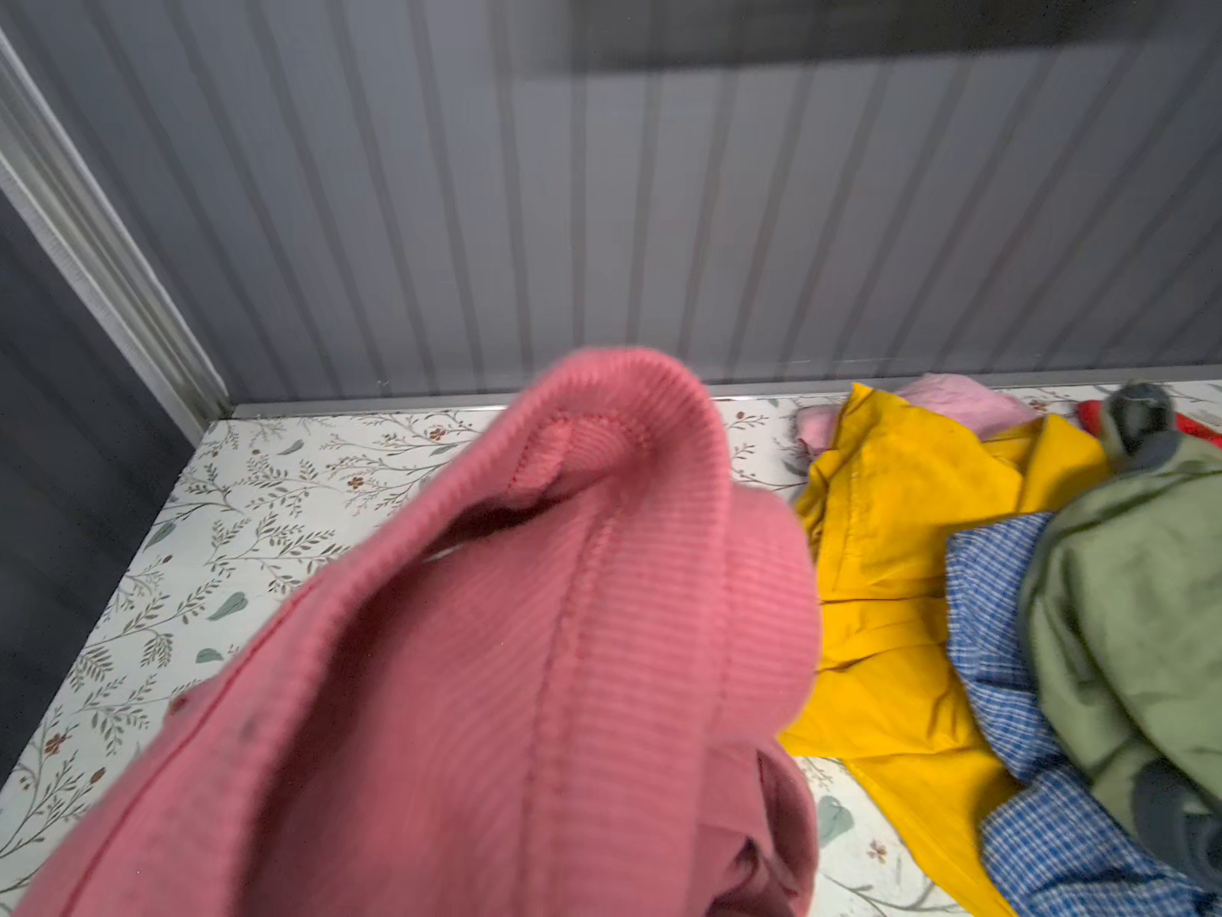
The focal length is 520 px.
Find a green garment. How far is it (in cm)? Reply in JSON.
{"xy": [1146, 587], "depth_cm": 27.2}
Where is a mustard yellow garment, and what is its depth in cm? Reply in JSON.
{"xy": [907, 482], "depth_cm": 37.1}
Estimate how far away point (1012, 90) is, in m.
0.385
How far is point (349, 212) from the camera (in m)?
0.459
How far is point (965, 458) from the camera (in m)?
0.358
